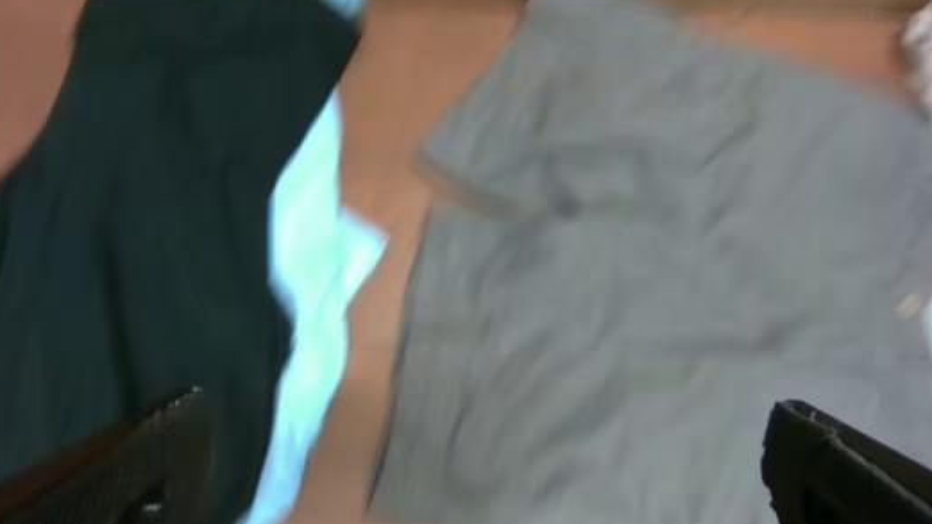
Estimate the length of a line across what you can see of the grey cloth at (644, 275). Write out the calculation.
Actual size ≈ 47.6 cm
Edges: (423, 243), (917, 316)
Size in pixels = √((917 - 423)² + (316 - 243)²) = 499 px
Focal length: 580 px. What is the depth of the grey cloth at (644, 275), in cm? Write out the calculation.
Distance = focal length · actual size / size in pixels = 580 · 47.6 / 499 = 55.3 cm
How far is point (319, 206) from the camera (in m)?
0.535
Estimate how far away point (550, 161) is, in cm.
57.6
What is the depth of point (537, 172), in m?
0.572
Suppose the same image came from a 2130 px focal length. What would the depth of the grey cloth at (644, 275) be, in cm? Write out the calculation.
Distance = focal length · actual size / size in pixels = 2130 · 47.6 / 499 = 203.2 cm
